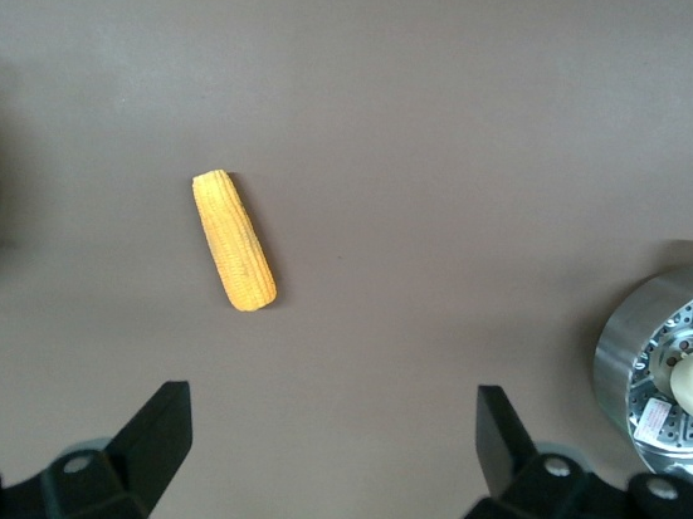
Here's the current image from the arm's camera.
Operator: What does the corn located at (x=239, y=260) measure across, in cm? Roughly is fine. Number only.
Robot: 5
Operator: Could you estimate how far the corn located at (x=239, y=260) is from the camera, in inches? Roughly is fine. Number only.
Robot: 20
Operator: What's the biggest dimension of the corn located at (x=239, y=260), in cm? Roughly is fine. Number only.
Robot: 15
